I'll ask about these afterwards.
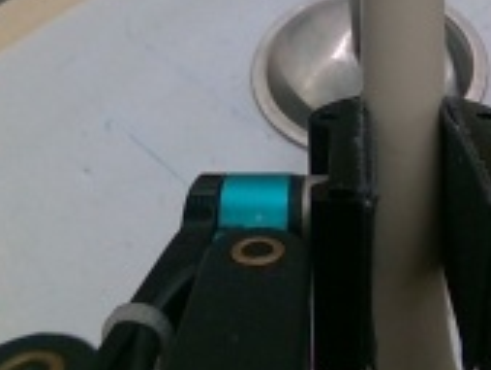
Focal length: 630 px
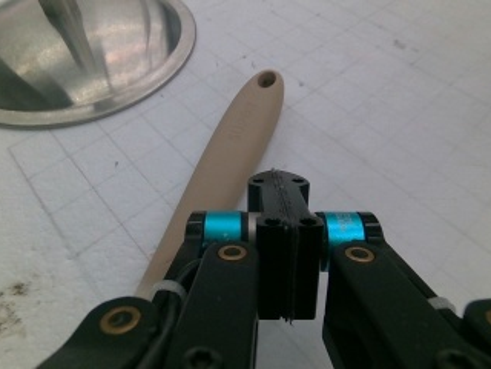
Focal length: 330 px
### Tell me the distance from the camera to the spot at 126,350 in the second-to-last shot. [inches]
around 2.6 inches

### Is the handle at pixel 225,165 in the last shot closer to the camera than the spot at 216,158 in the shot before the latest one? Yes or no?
yes

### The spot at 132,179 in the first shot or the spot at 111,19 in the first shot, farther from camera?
the spot at 111,19 in the first shot

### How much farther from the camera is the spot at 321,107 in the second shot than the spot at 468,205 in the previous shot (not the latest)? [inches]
3.5 inches

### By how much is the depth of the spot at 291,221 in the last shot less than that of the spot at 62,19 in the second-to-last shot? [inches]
15.4 inches

